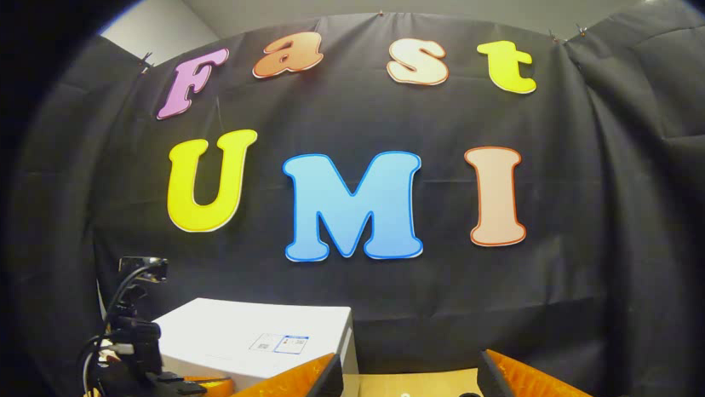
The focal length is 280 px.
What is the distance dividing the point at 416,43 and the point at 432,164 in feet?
1.545

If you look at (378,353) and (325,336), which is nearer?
(325,336)

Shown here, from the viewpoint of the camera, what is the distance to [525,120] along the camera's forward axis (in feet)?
2.032

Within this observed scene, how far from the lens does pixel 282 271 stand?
0.629 meters

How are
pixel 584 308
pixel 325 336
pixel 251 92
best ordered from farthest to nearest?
pixel 251 92 > pixel 584 308 > pixel 325 336

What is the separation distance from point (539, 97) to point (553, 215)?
415 mm

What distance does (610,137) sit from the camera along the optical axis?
48.9 centimetres

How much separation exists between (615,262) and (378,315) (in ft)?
2.171

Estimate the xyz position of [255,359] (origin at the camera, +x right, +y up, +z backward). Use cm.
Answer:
(-15.0, -23.7, -29.4)

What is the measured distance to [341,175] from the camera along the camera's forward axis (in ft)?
2.128

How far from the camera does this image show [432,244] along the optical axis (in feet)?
1.974

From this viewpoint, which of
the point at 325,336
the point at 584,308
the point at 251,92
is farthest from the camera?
the point at 251,92

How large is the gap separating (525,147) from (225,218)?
0.807m

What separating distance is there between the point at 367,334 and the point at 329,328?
217mm

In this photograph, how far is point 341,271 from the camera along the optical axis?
61.7 centimetres

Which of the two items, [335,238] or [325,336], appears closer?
[325,336]

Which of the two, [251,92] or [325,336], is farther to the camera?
[251,92]

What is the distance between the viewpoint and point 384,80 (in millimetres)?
681

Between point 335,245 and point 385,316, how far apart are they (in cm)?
22.7

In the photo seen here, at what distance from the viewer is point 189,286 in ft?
2.099

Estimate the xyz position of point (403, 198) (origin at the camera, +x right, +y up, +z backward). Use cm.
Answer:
(11.8, 0.2, -62.7)

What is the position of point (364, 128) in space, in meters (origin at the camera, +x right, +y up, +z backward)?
(0.024, 0.201, -0.662)

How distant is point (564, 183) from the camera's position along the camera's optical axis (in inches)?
22.41
